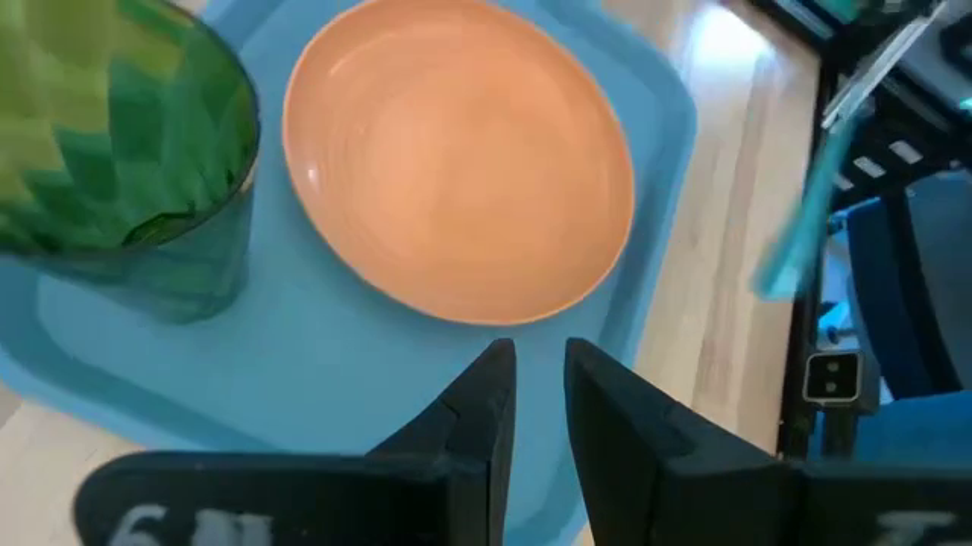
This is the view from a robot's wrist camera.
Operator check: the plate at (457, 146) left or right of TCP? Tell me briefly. The answer is left.
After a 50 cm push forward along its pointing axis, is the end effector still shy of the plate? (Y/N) N.
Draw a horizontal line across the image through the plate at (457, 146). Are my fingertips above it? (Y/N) N.
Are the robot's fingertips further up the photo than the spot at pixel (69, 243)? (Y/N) N.
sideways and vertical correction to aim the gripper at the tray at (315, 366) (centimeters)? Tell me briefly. Shift it 11.3 cm to the left and 9.1 cm down.
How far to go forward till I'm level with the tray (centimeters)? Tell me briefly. Roughly 15.4 cm ahead of the tips.
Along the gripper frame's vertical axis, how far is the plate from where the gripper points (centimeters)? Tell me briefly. Target offset 2.3 cm up.
